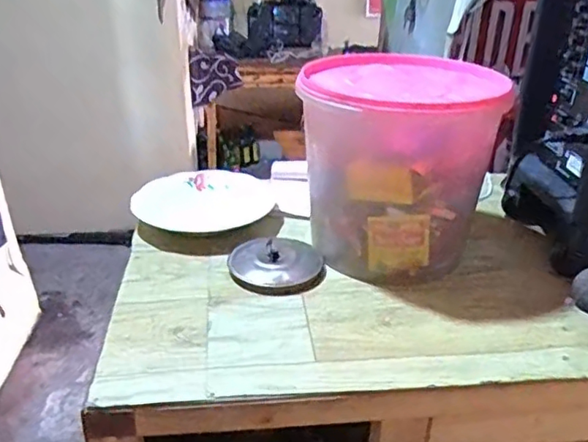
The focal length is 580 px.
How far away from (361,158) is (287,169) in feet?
1.078

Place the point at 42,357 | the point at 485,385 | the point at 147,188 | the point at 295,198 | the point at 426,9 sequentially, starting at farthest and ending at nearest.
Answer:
the point at 42,357 > the point at 426,9 > the point at 295,198 > the point at 147,188 > the point at 485,385

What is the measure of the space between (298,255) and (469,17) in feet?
2.141

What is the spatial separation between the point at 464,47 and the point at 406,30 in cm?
30.0

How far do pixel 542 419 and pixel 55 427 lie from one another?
1.651 m

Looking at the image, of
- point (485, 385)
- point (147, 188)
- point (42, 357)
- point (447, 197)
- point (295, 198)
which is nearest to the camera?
point (485, 385)

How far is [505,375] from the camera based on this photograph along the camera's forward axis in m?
0.584

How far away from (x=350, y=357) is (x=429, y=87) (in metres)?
0.401

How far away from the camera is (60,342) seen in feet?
7.427

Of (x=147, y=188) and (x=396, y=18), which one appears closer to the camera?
(x=147, y=188)

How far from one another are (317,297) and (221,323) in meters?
0.122

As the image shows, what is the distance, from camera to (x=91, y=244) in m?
2.825

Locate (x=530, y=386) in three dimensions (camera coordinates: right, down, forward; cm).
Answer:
(23.7, 16.6, 58.6)

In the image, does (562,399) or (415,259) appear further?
(415,259)

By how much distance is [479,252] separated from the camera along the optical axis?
819mm

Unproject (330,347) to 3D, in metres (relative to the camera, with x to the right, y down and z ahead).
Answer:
(0.039, 0.136, 0.628)

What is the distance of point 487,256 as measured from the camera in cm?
81.4

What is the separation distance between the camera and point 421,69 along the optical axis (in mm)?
807

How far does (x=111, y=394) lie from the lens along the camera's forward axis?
1.827 feet

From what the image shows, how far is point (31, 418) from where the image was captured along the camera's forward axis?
6.043 ft

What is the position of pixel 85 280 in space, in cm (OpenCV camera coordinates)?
(-94.0, 26.9, 263.4)

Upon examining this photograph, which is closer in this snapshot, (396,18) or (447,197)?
(447,197)

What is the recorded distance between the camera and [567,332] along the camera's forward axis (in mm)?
652
